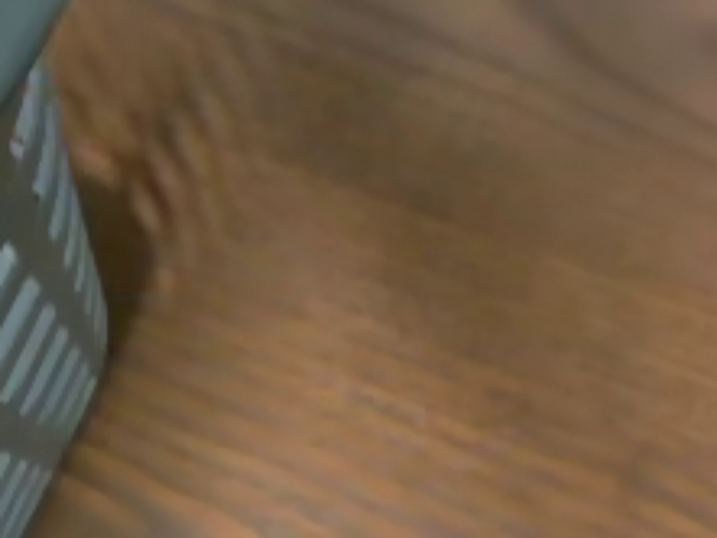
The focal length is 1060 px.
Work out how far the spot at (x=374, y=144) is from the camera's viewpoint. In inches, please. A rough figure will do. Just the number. 16
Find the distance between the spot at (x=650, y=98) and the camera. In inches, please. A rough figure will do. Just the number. 17
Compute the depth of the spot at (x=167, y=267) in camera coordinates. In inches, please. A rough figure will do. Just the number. 16
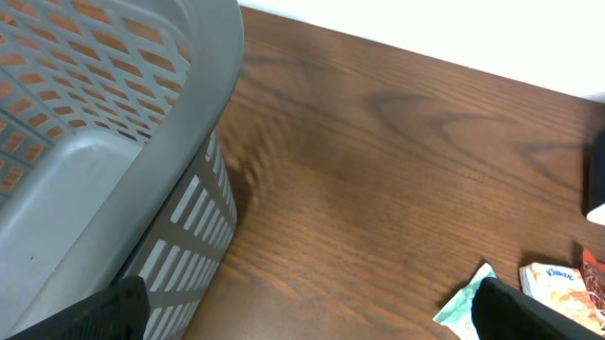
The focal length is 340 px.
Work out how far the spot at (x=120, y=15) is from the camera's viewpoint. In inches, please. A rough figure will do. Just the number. 8
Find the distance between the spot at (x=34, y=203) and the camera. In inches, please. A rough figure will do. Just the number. 14
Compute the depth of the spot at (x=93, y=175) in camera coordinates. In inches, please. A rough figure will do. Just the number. 15
